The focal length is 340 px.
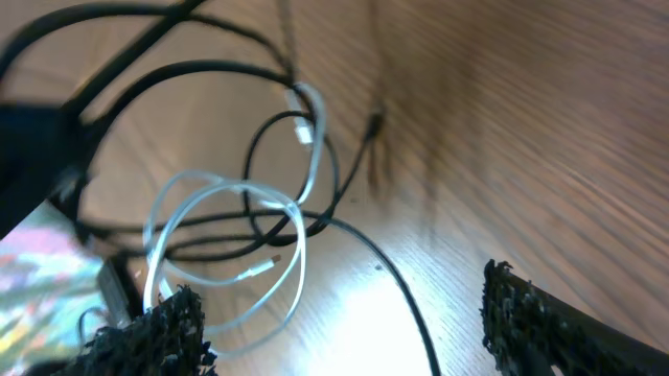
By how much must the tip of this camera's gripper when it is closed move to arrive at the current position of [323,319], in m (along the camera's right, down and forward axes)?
(-0.007, 0.094, 0.235)

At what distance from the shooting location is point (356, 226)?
1.030ft

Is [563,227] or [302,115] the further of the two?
[302,115]

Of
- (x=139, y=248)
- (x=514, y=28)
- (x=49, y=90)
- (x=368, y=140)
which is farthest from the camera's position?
(x=49, y=90)

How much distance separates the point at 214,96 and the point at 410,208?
305mm

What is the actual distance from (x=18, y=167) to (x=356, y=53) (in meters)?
0.284

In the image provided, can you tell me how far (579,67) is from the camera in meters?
0.226

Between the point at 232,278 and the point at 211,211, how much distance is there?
0.091 metres

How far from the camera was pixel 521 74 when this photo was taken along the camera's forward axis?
24.5 centimetres

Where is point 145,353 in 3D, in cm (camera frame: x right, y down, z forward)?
(-3.8, 3.4, 6.9)

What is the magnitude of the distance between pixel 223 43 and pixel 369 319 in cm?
38.1

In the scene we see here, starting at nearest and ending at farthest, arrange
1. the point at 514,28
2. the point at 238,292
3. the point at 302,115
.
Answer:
the point at 514,28, the point at 302,115, the point at 238,292

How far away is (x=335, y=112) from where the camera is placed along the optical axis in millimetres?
336

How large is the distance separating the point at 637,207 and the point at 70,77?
0.883m

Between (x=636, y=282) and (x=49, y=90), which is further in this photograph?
(x=49, y=90)

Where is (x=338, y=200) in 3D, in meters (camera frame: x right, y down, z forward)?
(0.007, 0.013, 0.328)

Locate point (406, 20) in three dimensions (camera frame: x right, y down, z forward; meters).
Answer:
(0.066, -0.147, 0.299)

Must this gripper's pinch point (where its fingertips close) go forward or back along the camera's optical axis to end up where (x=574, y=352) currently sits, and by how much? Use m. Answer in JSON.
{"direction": "back", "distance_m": 0.034}

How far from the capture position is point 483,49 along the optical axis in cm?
26.1

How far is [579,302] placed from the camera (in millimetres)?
218

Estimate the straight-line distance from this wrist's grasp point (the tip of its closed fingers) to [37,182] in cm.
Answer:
9.4

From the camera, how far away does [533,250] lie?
9.23 inches

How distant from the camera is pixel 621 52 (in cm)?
21.4

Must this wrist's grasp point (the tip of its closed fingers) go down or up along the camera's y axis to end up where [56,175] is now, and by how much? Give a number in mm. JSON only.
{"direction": "up", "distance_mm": 38}

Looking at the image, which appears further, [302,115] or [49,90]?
[49,90]

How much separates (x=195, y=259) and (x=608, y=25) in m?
0.473

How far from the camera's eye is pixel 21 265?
2.896 ft
